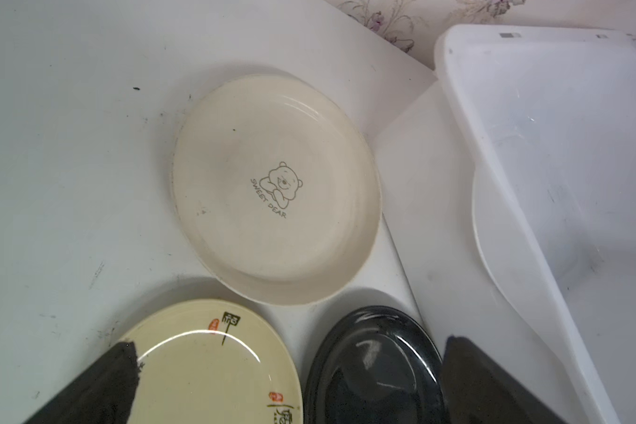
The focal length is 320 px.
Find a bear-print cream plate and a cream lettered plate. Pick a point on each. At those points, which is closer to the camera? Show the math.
Bear-print cream plate: at (275, 172), depth ≈ 30.9 cm
Cream lettered plate: at (219, 397), depth ≈ 23.0 cm
Depths: 23.0 < 30.9
Closer to the camera: cream lettered plate
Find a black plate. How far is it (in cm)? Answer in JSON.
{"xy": [376, 414], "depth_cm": 27.0}
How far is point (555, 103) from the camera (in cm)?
48.4
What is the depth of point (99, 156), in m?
0.25
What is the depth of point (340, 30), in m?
0.41
